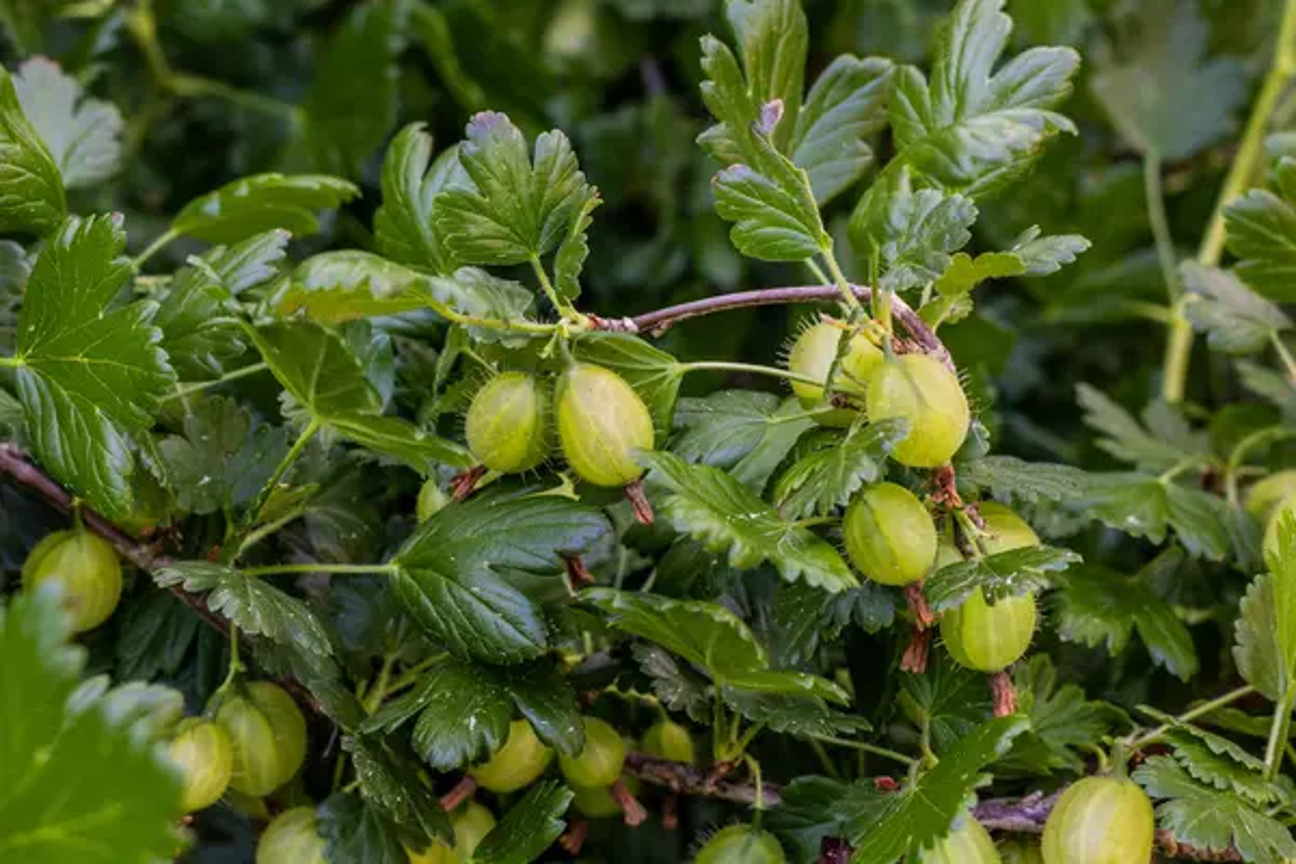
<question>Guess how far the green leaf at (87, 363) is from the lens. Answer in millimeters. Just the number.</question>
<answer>309</answer>
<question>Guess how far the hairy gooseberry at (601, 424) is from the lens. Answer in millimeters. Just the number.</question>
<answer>293</answer>
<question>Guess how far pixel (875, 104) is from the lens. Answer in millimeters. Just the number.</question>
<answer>347</answer>
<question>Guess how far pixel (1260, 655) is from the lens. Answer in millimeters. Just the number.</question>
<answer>321</answer>
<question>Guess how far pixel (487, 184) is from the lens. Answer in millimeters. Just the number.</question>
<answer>302</answer>
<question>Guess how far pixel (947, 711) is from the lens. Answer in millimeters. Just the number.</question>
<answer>324</answer>
